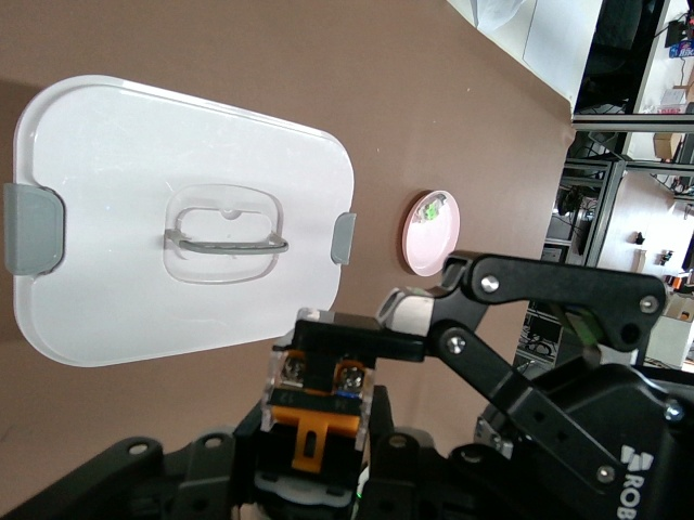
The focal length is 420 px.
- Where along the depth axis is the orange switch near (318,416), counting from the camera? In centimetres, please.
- 11.2 centimetres
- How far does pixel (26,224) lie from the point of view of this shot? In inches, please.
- 11.7 inches
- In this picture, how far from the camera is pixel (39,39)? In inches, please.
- 15.6 inches
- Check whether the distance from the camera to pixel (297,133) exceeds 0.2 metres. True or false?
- true
